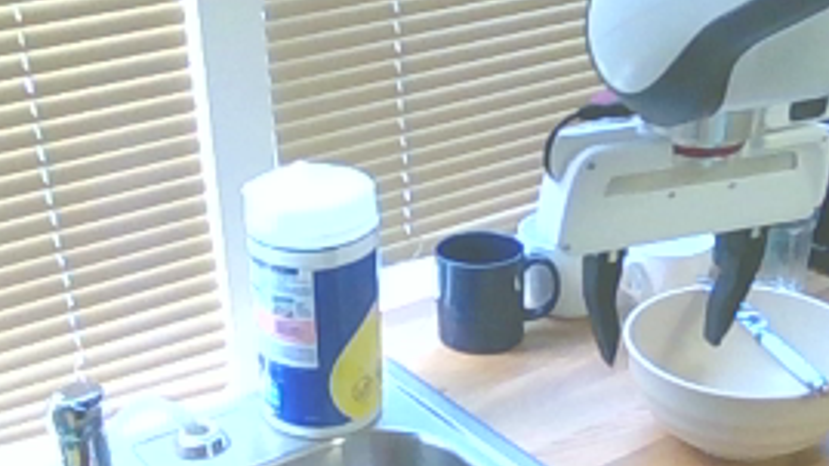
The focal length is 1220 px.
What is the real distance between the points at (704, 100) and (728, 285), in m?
0.274
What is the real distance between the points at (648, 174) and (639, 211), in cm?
2.4
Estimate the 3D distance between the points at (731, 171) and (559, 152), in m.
0.120
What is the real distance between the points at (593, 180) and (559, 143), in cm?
3.1
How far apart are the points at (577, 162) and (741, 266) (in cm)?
16.6
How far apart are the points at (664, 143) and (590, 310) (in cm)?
13.8
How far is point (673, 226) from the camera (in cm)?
77.7
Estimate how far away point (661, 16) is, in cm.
57.1
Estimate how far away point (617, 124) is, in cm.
74.6
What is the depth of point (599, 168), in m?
0.738
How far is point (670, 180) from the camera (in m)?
0.762
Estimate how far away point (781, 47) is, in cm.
58.6
